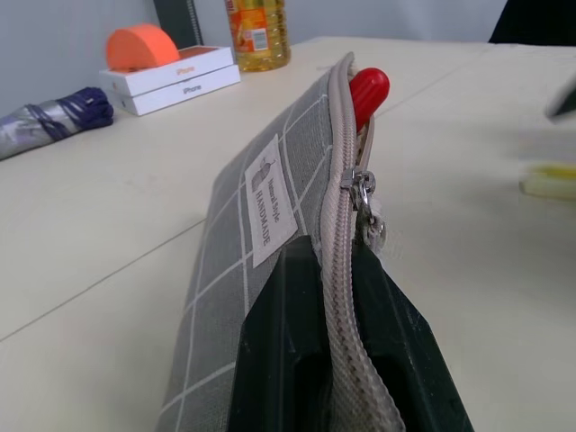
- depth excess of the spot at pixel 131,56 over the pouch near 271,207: 370 millimetres
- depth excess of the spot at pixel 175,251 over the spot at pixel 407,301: 168 millimetres
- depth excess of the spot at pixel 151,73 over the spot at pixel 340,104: 372 millimetres
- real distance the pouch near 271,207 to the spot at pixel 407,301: 73 millimetres
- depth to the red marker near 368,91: 129 millimetres
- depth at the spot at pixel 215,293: 139 millimetres
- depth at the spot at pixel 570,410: 126 millimetres
